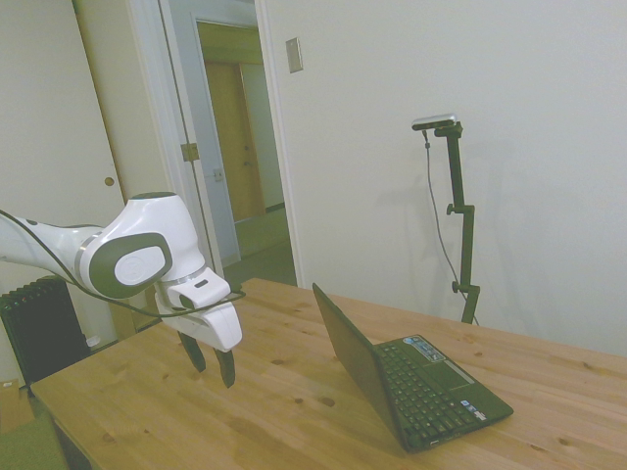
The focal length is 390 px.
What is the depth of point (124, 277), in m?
0.513
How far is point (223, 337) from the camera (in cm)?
59.2
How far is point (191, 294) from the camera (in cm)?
58.3
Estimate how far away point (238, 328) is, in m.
0.612
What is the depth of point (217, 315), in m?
0.588
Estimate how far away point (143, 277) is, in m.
0.531
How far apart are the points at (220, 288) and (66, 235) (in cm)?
23.8
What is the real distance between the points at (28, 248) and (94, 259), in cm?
11.0
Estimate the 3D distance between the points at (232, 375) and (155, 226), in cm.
29.5
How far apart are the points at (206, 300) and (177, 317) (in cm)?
12.8
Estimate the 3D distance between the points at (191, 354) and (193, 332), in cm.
8.8
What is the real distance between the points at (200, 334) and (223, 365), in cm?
6.8
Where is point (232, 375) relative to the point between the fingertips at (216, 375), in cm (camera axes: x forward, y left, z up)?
-3.4, -3.8, 1.2
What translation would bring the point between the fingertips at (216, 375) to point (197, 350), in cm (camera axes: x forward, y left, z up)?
1.3, 3.8, 4.3
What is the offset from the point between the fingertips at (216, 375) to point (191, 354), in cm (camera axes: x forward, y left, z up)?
0.6, 4.7, 3.6
